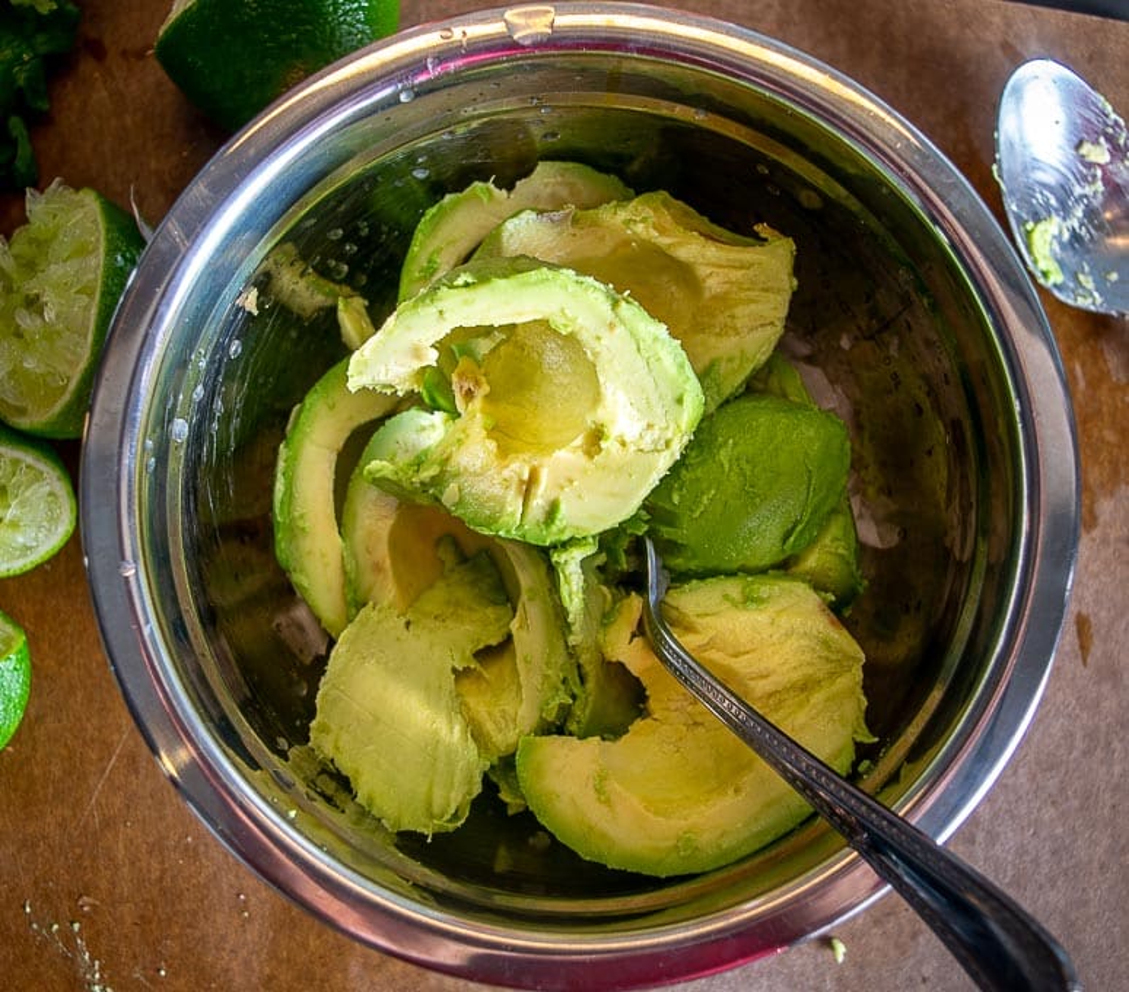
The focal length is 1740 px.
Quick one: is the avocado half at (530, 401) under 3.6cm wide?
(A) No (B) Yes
A

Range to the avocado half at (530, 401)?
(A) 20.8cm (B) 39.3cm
B

